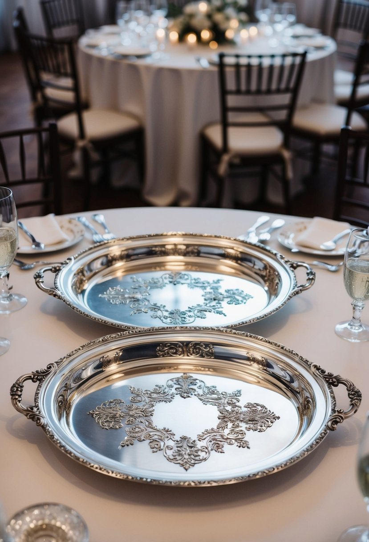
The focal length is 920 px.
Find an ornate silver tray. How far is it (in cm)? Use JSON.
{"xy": [186, 405], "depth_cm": 182.2}
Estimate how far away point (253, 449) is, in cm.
172.4
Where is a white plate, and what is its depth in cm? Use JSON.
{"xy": [298, 229], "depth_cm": 239.9}
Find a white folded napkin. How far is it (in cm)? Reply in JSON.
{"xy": [319, 232], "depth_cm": 236.6}
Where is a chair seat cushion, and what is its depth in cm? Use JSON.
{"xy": [97, 124], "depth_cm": 434.9}
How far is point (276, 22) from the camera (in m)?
4.965
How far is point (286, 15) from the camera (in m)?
4.926
